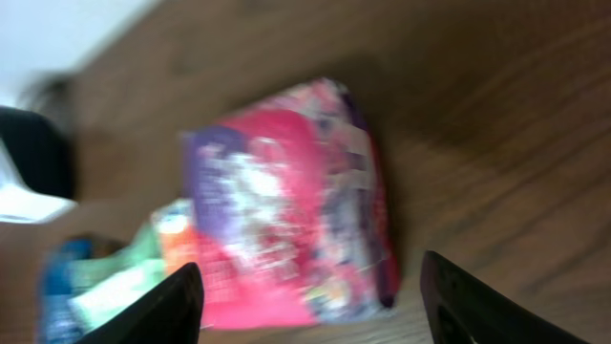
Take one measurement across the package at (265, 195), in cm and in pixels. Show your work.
True size ≈ 12.7 cm
Edge pixels: (242, 110), (300, 325)
Size in the image = √((300 - 242)² + (325 - 110)²) = 223 px
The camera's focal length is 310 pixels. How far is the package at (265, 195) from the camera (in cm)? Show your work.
Distance from the camera = focal length · true size / size in the image = 310 · 12.7 / 223 = 17.7 cm
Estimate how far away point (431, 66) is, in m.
0.193
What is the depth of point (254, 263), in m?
0.171
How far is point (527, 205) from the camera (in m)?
0.164
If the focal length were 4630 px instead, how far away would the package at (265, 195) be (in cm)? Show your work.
Distance from the camera = focal length · true size / size in the image = 4630 · 12.7 / 223 = 263.7 cm
